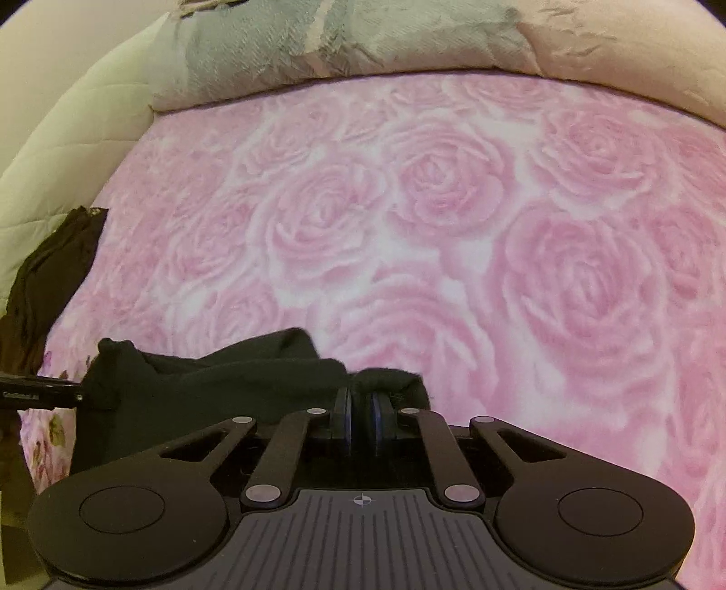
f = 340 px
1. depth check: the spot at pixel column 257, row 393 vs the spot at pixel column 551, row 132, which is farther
the spot at pixel column 551, row 132
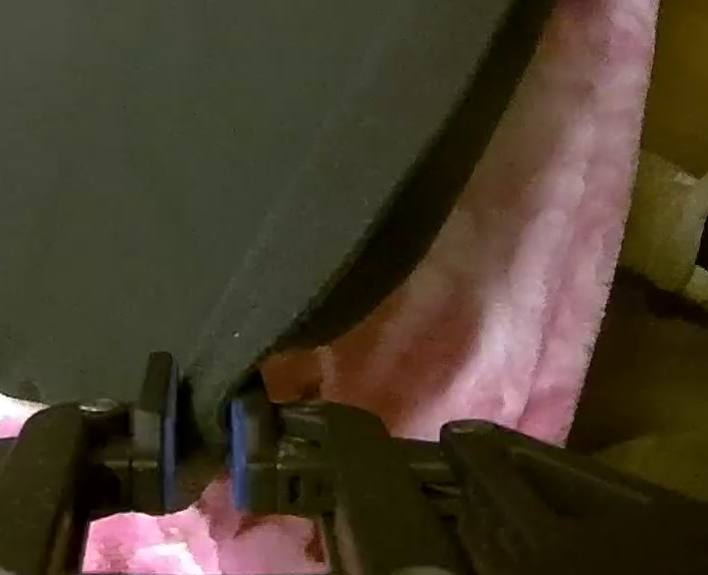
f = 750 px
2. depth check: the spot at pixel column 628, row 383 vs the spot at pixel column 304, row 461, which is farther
the spot at pixel column 628, row 383
